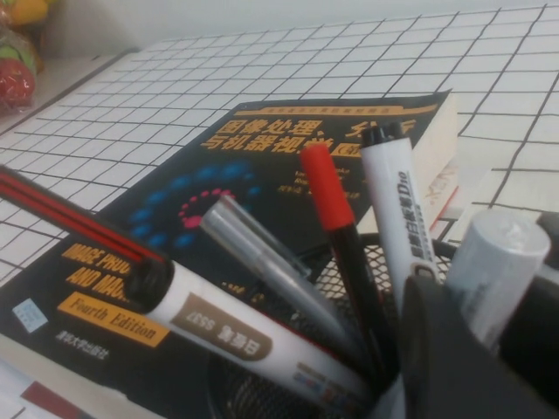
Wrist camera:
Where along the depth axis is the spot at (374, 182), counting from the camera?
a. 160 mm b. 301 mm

a

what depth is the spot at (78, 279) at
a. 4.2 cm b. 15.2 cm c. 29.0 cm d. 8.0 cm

c

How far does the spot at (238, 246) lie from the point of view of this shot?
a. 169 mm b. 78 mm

a

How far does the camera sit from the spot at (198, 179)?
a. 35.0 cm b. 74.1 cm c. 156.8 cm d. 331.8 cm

a

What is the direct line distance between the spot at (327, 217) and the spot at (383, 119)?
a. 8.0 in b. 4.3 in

a

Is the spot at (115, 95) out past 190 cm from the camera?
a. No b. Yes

a

